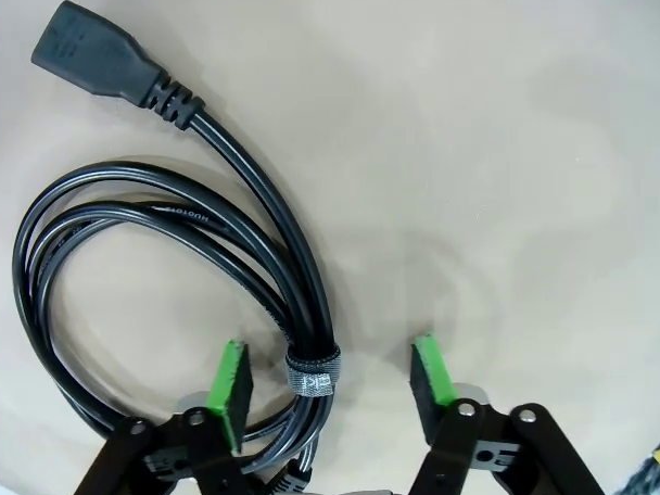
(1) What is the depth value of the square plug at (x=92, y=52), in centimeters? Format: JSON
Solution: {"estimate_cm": 9.2}
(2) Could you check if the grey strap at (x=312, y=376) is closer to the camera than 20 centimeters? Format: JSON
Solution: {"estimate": true}
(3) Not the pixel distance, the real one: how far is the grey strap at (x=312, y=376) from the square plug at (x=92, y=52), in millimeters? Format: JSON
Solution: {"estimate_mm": 125}
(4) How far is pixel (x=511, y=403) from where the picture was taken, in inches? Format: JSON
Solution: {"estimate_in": 6.3}
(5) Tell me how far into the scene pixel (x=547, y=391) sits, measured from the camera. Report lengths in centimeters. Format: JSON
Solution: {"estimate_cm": 15.7}
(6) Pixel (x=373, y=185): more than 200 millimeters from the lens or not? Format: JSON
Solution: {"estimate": false}
